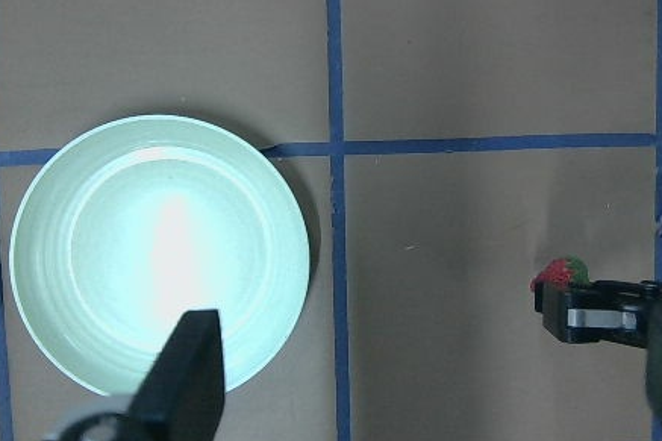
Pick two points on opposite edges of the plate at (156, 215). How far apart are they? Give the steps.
Real span ≈ 19.7 cm
Edge pixels: (9, 260), (307, 247)
Span in the image = √((307 - 9)² + (260 - 247)²) = 298 px
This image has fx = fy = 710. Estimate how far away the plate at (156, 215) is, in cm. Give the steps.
Depth = focal length × real span / span in the image = 710 × 19.7 / 298 = 46.9 cm
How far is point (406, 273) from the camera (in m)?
0.513
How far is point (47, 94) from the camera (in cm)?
48.4
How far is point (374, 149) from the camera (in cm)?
50.4
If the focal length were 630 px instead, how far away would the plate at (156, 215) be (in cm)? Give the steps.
Depth = focal length × real span / span in the image = 630 × 19.7 / 298 = 41.6 cm
